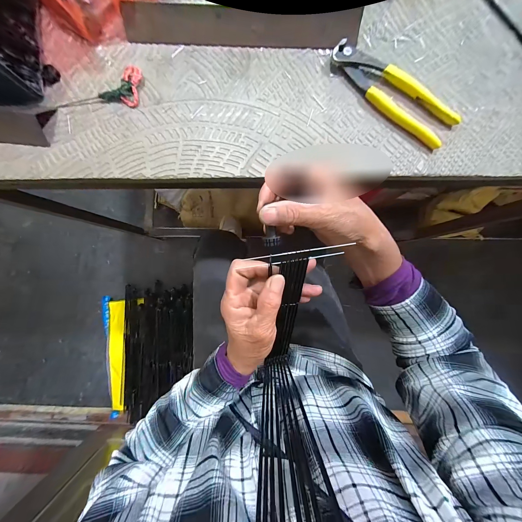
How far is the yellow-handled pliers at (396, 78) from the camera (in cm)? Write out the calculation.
Edge pixels: (331, 55), (442, 144)
Physical size across the line of sight ≈ 17.0 cm
Size in the image = √((442 − 331)² + (144 − 55)²) = 142 px
Focal length ≈ 230 px
Depth = focal length × physical size ÷ size in the image = 230 × 17.0 ÷ 142 = 27.5 cm
